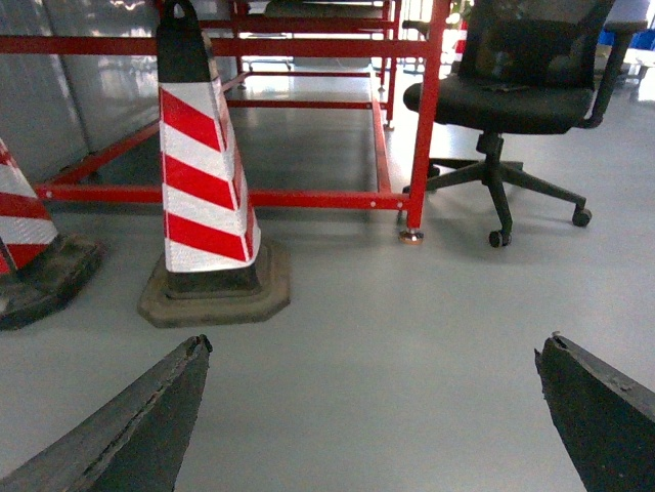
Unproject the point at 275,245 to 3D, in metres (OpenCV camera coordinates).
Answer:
(-0.175, -0.028, 1.221)

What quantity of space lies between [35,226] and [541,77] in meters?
1.578

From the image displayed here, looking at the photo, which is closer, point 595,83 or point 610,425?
point 610,425

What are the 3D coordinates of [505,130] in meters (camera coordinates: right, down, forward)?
(0.467, -0.342, 1.124)

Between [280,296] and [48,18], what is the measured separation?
4.610 feet

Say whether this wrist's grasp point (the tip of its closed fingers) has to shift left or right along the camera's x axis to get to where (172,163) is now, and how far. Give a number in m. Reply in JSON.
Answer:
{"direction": "left", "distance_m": 0.355}

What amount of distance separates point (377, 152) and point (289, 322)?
90.4 cm

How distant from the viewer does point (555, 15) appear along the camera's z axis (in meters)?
1.283

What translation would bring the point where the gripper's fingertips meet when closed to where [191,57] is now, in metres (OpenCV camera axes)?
(-0.289, -0.410, 0.701)

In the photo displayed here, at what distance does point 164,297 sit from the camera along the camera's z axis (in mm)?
1006

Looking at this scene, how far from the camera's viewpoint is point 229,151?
91.3cm

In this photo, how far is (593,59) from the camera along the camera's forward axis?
4.283 ft

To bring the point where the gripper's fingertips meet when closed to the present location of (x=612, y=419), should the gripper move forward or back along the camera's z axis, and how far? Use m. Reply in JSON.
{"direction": "back", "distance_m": 0.027}

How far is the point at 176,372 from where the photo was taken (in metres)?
0.087

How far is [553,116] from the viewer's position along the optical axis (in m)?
1.050

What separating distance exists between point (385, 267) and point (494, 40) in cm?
90.2

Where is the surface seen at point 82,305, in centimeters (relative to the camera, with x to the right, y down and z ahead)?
(-63.3, 12.8, 102.7)

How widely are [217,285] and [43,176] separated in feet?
3.250

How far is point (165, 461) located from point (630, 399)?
0.296 ft

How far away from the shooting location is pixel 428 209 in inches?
59.55

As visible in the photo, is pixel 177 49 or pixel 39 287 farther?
pixel 39 287

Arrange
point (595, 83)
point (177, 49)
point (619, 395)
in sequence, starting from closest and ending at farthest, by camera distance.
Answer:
point (619, 395), point (177, 49), point (595, 83)

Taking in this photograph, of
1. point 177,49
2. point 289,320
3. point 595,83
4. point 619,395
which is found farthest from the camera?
point 595,83

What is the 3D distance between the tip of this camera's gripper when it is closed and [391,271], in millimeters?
1074

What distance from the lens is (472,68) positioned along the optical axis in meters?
1.485

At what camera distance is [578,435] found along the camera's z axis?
85 mm

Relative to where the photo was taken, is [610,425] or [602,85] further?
[602,85]
